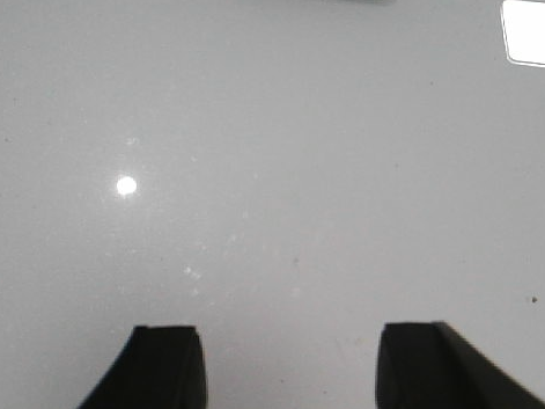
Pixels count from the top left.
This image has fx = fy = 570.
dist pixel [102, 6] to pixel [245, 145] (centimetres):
17.6
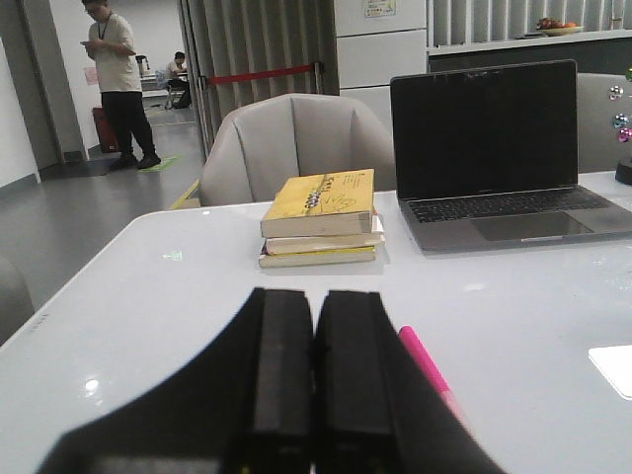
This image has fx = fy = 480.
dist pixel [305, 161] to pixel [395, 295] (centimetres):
68.5
